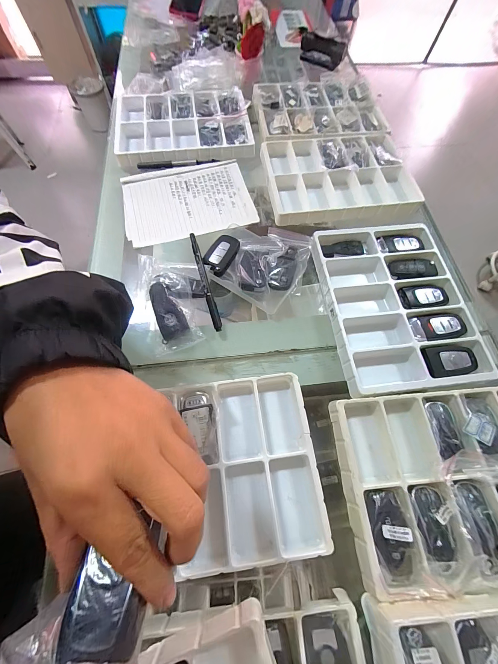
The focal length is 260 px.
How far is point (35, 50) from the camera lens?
175.3 cm

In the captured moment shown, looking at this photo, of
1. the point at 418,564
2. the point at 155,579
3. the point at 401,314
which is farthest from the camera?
the point at 401,314

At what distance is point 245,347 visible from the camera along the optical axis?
0.349m

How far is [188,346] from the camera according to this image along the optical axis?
0.337 m

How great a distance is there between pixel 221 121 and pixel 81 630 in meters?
0.632

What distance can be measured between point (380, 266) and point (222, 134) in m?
0.370

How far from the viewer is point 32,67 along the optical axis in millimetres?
1822

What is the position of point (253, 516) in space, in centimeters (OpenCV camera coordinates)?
(0.4, 19.0, 27.2)

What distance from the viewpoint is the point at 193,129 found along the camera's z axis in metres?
0.497

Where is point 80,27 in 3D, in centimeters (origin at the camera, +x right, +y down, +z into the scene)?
(-104.9, -189.4, 164.2)

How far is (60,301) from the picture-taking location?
15.3cm

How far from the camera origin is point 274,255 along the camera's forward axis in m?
0.380

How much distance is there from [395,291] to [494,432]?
19.3 cm

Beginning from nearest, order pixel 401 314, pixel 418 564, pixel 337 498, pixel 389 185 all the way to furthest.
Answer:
pixel 418 564
pixel 401 314
pixel 337 498
pixel 389 185

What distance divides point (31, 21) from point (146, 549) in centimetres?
276.8

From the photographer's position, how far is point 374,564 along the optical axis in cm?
24.3

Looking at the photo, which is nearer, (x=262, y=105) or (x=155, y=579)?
(x=155, y=579)

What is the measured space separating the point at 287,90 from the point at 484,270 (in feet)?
5.247

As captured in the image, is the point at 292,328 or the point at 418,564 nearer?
the point at 418,564

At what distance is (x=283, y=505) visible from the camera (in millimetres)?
277

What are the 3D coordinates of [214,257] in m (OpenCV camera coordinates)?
(-0.048, -0.106, 0.375)

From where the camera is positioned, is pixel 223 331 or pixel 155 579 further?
pixel 223 331

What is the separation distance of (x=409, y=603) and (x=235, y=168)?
0.589 metres
